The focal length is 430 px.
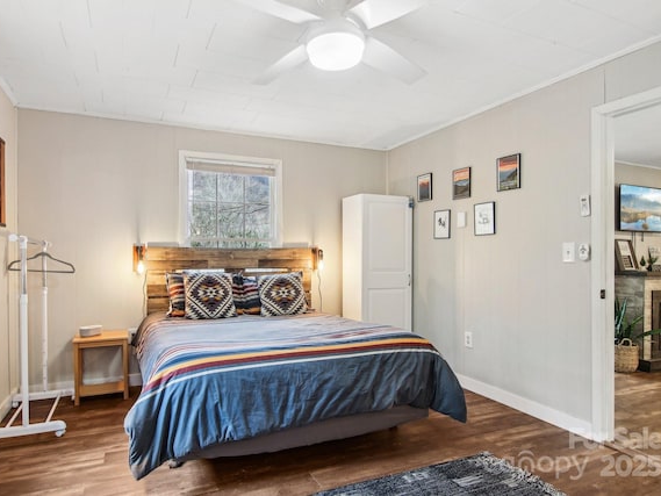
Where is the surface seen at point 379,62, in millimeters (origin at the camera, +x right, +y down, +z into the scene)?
(262, -1005, 2353)

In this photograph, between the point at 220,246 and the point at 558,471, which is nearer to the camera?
the point at 558,471

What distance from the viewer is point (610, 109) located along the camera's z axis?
109 inches

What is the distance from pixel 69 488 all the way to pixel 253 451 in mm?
945

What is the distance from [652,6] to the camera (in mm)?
2208

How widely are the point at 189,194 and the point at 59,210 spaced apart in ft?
3.64

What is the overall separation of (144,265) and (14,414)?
4.82 ft

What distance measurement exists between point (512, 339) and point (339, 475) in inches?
72.6

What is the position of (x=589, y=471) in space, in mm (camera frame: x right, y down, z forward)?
(1426, 1230, 2437)

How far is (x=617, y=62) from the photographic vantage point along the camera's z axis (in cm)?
274

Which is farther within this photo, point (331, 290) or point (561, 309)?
point (331, 290)

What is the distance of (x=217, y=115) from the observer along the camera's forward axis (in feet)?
12.6

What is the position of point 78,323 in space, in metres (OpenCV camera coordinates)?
(-2.20, 0.66, 3.72)

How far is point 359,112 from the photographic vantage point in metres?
3.81

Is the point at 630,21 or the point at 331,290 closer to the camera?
the point at 630,21

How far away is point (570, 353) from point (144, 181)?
3.75 m

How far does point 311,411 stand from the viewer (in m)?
2.36

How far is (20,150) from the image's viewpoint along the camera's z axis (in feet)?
11.7

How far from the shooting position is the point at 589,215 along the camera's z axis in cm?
289

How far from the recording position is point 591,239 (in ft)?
9.40

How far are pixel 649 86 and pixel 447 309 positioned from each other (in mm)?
2306

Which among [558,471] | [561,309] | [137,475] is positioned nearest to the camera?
[137,475]

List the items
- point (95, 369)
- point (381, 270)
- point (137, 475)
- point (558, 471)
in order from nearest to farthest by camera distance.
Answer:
point (137, 475), point (558, 471), point (95, 369), point (381, 270)
